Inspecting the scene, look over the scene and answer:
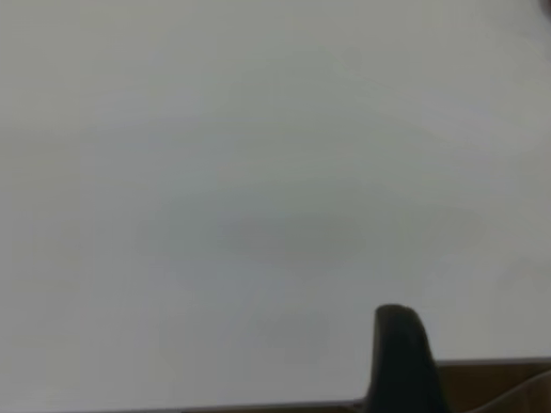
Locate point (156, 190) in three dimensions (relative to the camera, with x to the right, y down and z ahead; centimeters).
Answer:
(-9.3, -1.3, 51.3)

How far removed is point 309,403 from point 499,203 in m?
0.210

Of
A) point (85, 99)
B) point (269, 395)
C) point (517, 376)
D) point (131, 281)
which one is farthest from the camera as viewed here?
point (517, 376)

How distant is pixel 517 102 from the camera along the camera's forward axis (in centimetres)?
53.9

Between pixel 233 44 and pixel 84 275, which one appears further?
pixel 233 44

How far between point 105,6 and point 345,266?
319 millimetres

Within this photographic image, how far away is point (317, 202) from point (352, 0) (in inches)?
7.99

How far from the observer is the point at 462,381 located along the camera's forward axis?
1223 mm

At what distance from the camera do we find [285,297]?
0.475 meters

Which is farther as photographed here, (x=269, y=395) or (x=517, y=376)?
(x=517, y=376)

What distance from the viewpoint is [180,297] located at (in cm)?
47.7

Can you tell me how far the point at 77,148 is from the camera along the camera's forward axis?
0.530m

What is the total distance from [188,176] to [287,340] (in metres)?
0.152

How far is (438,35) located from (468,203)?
0.529ft

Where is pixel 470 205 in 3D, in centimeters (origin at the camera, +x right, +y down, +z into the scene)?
(15.0, -0.1, 50.2)

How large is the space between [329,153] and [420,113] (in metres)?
0.084

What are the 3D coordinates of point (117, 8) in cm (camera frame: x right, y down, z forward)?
(-14.0, -17.7, 58.8)

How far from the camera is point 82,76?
55.8 cm

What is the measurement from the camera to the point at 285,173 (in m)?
0.517

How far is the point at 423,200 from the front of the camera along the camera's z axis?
1.655 ft

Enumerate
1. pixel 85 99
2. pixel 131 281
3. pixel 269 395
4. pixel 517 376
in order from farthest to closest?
pixel 517 376, pixel 85 99, pixel 131 281, pixel 269 395

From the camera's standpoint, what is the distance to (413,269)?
482 mm

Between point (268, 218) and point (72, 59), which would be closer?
point (268, 218)
